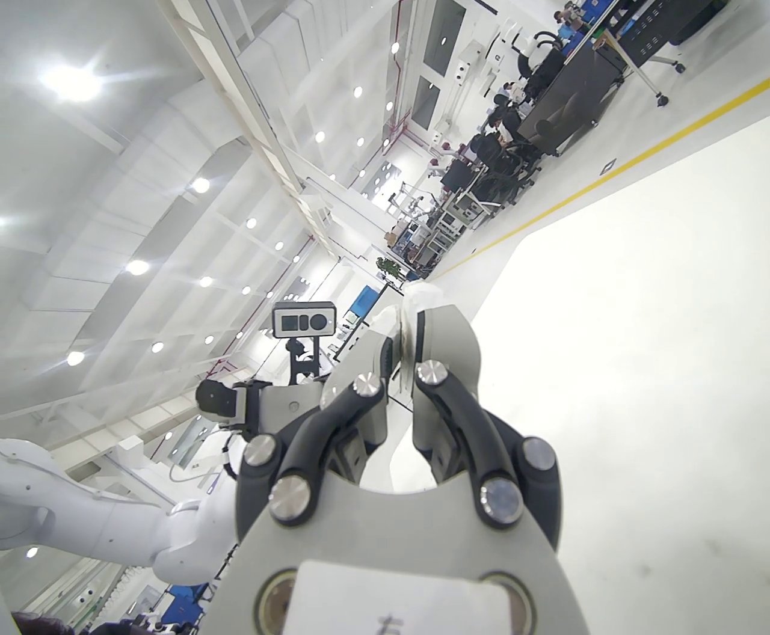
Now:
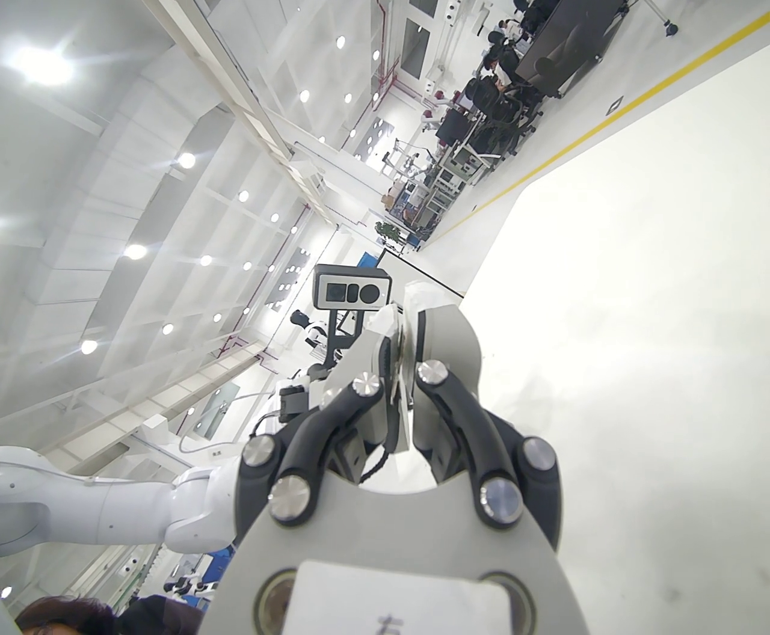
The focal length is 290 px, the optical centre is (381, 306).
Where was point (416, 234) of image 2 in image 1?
[416, 271]
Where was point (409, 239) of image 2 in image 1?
[408, 275]
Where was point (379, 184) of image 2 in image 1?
[384, 222]
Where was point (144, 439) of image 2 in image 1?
[117, 461]
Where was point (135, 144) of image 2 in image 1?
[153, 165]
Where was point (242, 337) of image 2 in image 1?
[232, 362]
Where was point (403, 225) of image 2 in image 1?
[404, 262]
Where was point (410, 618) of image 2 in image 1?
on the gripper
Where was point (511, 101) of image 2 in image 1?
[512, 157]
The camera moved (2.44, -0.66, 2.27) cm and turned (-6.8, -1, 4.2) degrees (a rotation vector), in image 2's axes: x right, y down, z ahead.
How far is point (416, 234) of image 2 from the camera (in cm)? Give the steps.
Match in image 1: (416, 271)
Lens distortion: small
Without the rotation = (416, 271) rotated by (6.8, 1, -4.2) degrees = (418, 233)
Shift in x = 418 - 416 = 2 px, too small to triangulate
Depth ~ 657.7 cm
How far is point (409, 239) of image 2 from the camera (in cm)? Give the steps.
Match in image 1: (408, 275)
Lens distortion: small
Without the rotation = (408, 275) rotated by (6.8, 1, -4.2) degrees = (410, 237)
Shift in y = 237 - 239 = -2 px, too small to triangulate
Depth ~ 659.6 cm
